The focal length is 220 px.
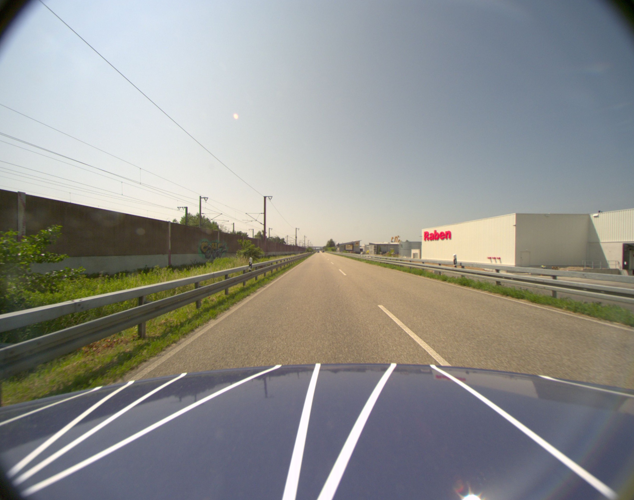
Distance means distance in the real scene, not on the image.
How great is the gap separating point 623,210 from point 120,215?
52272 millimetres

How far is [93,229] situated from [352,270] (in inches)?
622

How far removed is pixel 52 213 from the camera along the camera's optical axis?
28.2ft

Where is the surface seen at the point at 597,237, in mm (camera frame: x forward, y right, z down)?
(30896, 39131, -1733)

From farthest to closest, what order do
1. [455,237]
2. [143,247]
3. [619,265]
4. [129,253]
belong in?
[455,237], [619,265], [143,247], [129,253]

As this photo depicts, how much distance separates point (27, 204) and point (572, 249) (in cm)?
5265

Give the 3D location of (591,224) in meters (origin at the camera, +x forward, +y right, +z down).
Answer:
(31.62, 39.13, -3.69)

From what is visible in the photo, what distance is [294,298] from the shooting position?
25.7 ft

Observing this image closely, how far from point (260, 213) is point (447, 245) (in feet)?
127

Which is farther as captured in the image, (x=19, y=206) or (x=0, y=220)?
(x=19, y=206)

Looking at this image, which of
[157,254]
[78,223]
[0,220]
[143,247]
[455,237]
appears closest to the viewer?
[0,220]

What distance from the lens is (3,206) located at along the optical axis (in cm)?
729

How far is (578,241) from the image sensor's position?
105 feet

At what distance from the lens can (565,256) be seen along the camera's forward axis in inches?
1256

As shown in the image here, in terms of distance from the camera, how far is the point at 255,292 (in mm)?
8862

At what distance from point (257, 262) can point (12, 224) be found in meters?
17.9

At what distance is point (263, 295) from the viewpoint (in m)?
8.64

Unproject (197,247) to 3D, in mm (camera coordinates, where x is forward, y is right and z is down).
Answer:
(18737, -9974, -202)

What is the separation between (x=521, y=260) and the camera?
31.5 metres

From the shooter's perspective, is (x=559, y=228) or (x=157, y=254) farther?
(x=559, y=228)

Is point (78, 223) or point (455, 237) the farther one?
point (455, 237)

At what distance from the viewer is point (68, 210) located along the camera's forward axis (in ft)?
30.1

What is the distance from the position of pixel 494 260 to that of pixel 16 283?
45761 millimetres
